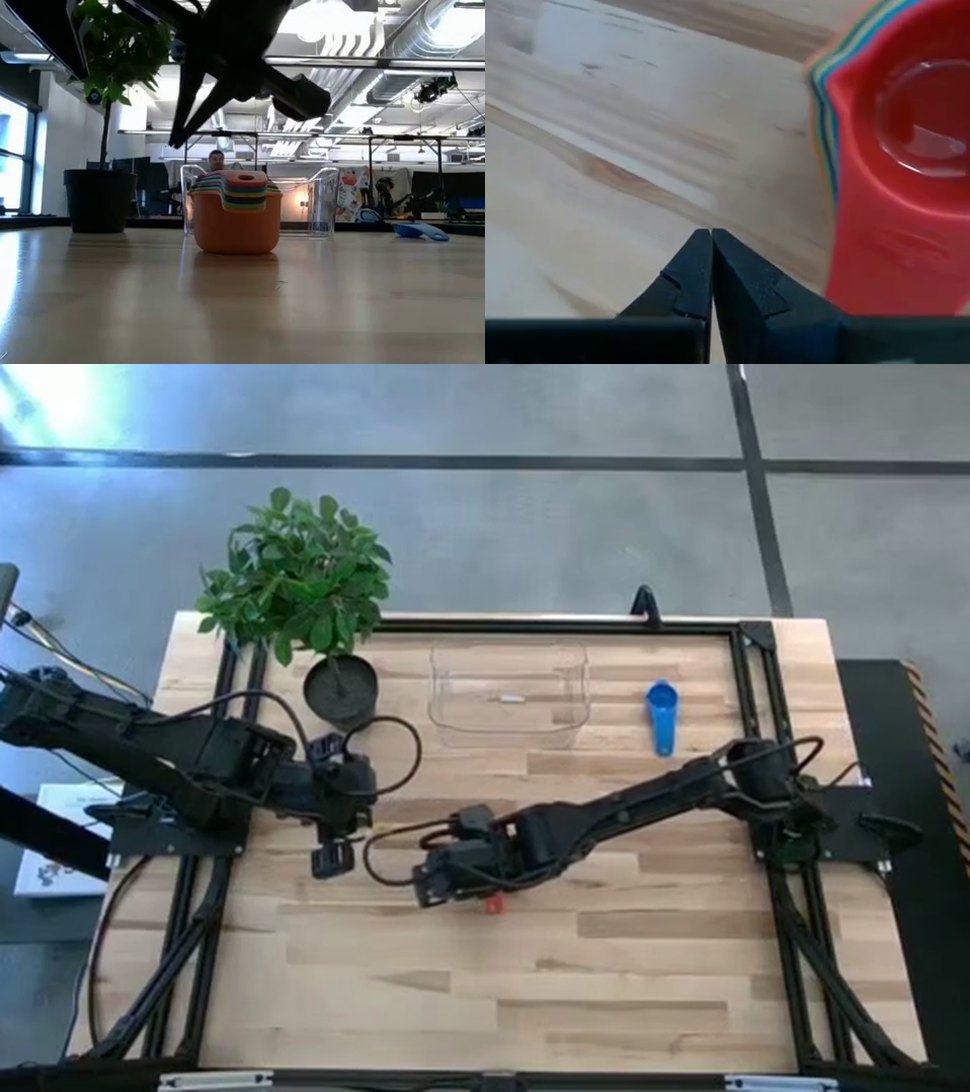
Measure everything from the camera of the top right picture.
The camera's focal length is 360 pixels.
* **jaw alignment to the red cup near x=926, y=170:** 2.9 inches to the right, 0.7 inches up.
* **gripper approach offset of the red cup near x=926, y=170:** 0.8 inches.
